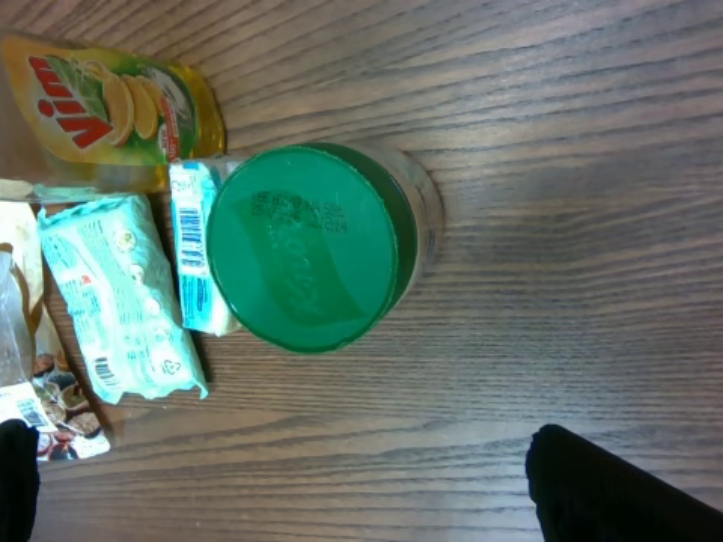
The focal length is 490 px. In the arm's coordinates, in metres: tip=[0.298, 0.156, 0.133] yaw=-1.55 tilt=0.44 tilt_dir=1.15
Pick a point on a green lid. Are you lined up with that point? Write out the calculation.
Green lid: pixel (311, 231)
Spot straight below the gripper: (372, 341)
Gap right in the image: about -0.021 m
Gap up in the image: about 0.032 m
Image right, in the arm's axes = (cos(yaw), sin(yaw)) = (cos(-1.55), sin(-1.55)) = (0.021, -1.000)
Image up, in the arm's axes = (-sin(yaw), cos(yaw)) = (1.000, 0.021)
Move = gap right * image right + gap up * image up = -0.021 * (0.021, -1.000) + 0.032 * (1.000, 0.021) = (0.032, 0.022) m
Target = tip + move = (0.298, 0.156) + (0.032, 0.022) = (0.330, 0.178) m
Distance to move = sqrt(0.032^2 + 0.022^2) = 0.039 m
Lined up (within 0.02 m)? 0.039 >= 0.02, so no
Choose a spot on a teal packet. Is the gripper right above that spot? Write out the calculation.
Teal packet: pixel (198, 175)
Spot straight below the gripper: (372, 341)
Gap right in the image: about -0.082 m
Gap up in the image: about 0.046 m
Image right, in the arm's axes = (cos(yaw), sin(yaw)) = (cos(-1.55), sin(-1.55)) = (0.021, -1.000)
Image up, in the arm's axes = (-sin(yaw), cos(yaw)) = (1.000, 0.021)
Move = gap right * image right + gap up * image up = -0.082 * (0.021, -1.000) + 0.046 * (1.000, 0.021) = (0.044, 0.083) m
Target = tip + move = (0.298, 0.156) + (0.044, 0.083) = (0.342, 0.239) m
Distance to move = sqrt(0.044^2 + 0.083^2) = 0.094 m
Lined up (within 0.02 m)? 0.094 >= 0.02, so no
